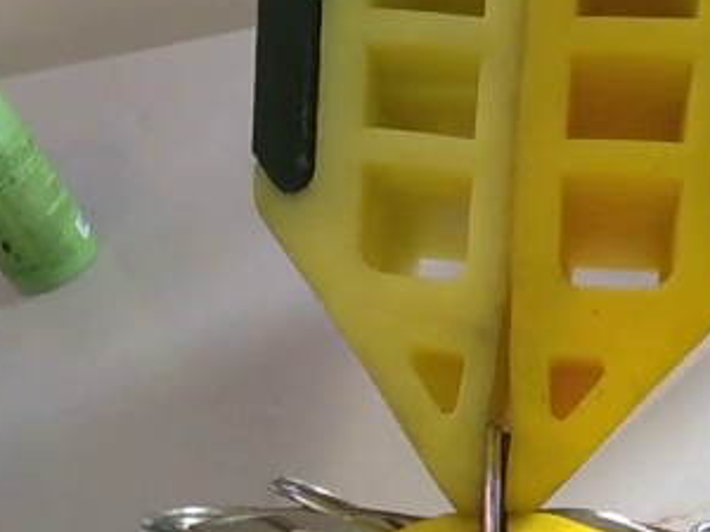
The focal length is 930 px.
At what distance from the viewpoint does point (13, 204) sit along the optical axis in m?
0.485

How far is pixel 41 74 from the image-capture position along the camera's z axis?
0.751m

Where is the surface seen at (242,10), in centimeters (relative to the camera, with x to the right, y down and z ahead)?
(-9.2, -21.4, 78.4)

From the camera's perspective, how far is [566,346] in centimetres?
8.3

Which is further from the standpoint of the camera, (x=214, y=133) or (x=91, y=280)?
(x=214, y=133)

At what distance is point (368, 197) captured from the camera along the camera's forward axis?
3.45 inches

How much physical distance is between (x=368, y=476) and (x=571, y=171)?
289mm

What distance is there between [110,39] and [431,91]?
79.2 centimetres

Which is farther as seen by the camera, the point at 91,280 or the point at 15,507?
the point at 91,280

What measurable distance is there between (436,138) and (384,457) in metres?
0.287

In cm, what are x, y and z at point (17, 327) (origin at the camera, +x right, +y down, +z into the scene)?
(-17.1, 3.1, 50.5)

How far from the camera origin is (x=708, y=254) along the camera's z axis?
0.257 feet

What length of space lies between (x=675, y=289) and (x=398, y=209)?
0.090 feet

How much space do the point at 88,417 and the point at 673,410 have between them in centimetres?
25.5

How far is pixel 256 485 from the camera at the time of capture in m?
0.371

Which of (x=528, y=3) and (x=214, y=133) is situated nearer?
(x=528, y=3)

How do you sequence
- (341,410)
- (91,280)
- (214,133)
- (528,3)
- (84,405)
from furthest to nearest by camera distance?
(214,133) → (91,280) → (84,405) → (341,410) → (528,3)

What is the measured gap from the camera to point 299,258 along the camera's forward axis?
0.089m

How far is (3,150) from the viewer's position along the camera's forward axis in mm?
471

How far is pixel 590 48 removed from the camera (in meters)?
0.078

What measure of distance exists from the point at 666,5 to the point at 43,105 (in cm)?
67.6

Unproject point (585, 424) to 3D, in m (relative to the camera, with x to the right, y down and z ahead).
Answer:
(0.021, 0.015, 0.085)

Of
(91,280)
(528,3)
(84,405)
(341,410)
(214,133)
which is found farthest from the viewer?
(214,133)
